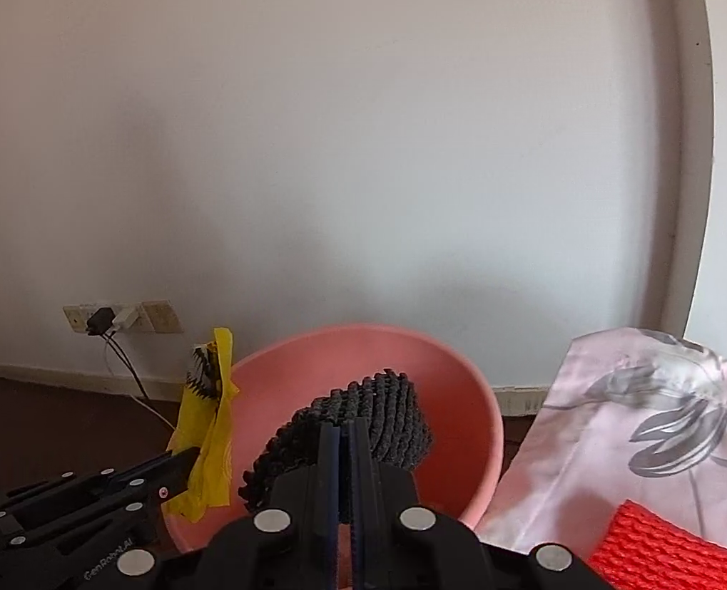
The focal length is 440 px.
Give me the range from the camera to pixel (x=262, y=111). (Unit: cm) Looks like 64.0 cm.
Give me the range from the camera to pixel (x=511, y=312). (Unit: cm) Looks like 74.5 cm.
Give me the range from the camera to pixel (x=267, y=332). (Unit: cm) Looks like 90.4 cm.
Give me the range from the camera to pixel (x=364, y=330). (Unit: cm) Looks like 34.8 cm.
Give me the range from the camera to pixel (x=310, y=279). (Unit: cm) Looks like 80.5 cm.
